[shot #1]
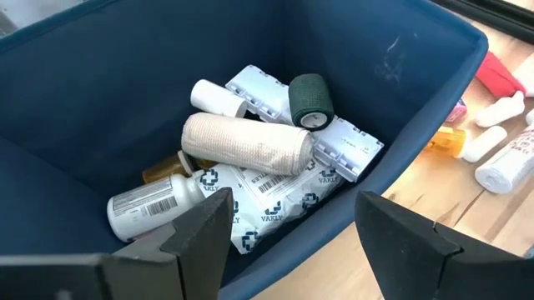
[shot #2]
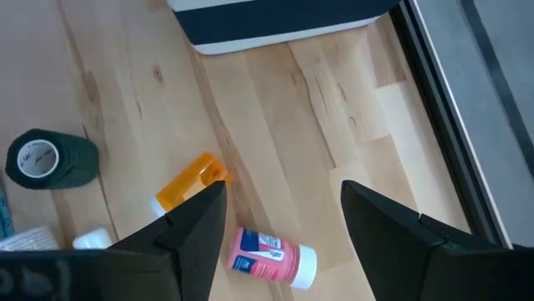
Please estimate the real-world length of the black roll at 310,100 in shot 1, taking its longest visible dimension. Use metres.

0.069

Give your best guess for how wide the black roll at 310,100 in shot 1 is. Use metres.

0.049

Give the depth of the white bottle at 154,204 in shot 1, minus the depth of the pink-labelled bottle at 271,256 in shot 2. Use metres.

0.115

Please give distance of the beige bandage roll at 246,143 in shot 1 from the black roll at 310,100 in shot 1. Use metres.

0.088

